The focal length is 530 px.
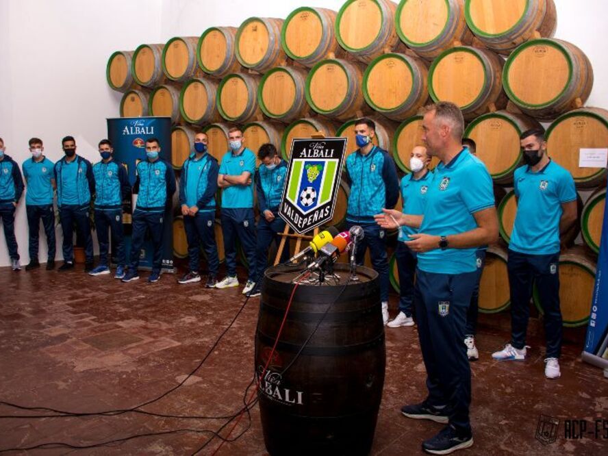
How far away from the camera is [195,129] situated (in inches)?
299

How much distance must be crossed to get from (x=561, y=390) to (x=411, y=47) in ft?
11.1

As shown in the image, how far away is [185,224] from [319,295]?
460 centimetres

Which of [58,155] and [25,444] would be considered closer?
[25,444]

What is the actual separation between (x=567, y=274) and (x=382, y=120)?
2.44 metres

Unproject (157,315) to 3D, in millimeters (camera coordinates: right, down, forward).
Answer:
(-1439, 862, 5135)

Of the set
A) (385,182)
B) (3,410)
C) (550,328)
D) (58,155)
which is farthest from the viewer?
(58,155)

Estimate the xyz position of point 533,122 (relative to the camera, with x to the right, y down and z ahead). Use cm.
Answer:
(207, -96, 482)

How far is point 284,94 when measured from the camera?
6227mm

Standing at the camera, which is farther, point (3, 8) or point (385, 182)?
point (3, 8)

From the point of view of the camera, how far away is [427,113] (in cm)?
265

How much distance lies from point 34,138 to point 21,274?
6.29 feet

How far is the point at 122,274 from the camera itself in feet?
23.0

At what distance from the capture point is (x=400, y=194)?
5.41m

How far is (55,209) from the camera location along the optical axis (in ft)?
26.3

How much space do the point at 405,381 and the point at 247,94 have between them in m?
4.27

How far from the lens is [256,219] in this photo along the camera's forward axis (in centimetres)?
707

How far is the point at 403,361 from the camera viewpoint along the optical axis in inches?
157

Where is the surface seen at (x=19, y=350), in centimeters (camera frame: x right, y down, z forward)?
(-224, 96, 411)

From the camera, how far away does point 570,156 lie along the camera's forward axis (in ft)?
14.4

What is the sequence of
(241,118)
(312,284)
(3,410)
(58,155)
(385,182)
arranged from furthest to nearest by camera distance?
1. (58,155)
2. (241,118)
3. (385,182)
4. (3,410)
5. (312,284)

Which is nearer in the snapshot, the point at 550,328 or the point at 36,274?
the point at 550,328

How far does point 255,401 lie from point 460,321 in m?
1.38
